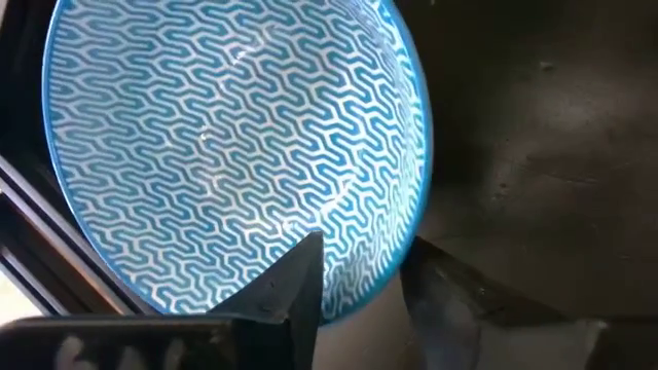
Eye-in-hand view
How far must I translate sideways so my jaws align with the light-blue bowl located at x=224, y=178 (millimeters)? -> 53 mm to the left.
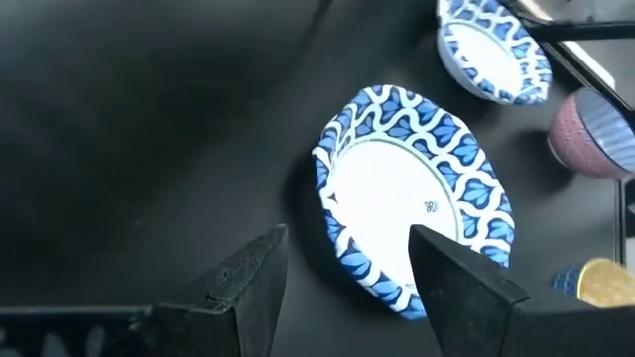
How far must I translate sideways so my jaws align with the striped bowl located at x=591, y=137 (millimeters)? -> 308 mm to the right.
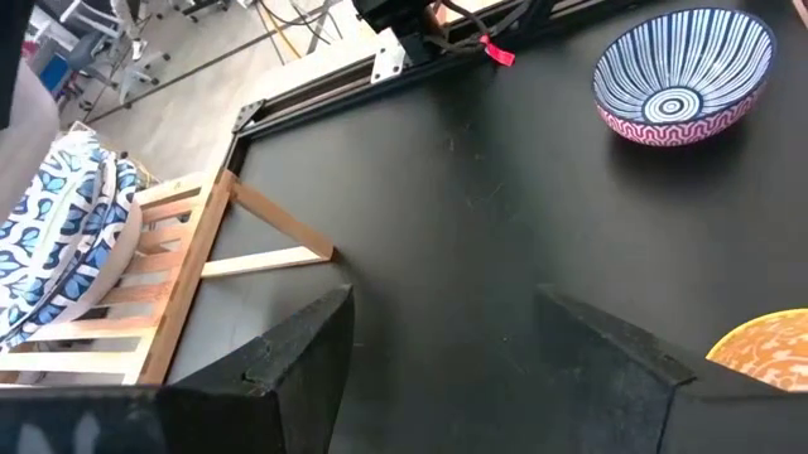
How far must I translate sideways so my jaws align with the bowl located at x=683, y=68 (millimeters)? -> 232 mm to the right.
